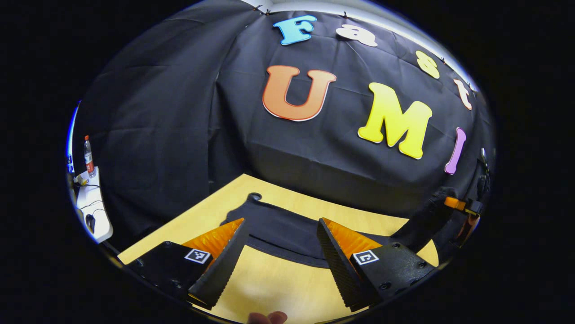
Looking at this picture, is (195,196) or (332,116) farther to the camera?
(195,196)

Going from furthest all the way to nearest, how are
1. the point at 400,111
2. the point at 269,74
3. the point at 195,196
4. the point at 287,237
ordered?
the point at 195,196
the point at 269,74
the point at 400,111
the point at 287,237

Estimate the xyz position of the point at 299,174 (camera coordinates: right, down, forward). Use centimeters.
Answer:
(5.3, 5.2, 63.1)

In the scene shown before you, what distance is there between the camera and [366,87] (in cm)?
45.0

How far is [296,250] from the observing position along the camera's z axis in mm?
308

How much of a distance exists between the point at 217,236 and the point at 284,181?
1.872 ft

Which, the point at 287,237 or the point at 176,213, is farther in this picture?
the point at 176,213

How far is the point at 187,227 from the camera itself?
28.8 cm

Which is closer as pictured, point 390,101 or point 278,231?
point 278,231

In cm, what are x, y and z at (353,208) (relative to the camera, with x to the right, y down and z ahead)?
(31.4, 23.6, 60.6)

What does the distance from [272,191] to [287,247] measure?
313mm

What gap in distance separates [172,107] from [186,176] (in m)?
0.415

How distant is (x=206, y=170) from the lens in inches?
28.32

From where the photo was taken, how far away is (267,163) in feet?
2.149

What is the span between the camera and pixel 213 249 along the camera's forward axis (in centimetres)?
7.9

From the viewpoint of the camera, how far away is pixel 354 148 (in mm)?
535

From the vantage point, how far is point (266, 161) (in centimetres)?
65.4

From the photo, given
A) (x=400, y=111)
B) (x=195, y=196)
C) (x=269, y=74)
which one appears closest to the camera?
(x=400, y=111)

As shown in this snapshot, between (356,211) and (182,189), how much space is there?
90.7 centimetres

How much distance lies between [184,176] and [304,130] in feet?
2.202

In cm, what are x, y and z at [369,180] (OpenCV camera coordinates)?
(35.1, 7.9, 54.3)

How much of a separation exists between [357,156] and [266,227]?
17.85 inches

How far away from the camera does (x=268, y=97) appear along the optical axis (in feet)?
1.904
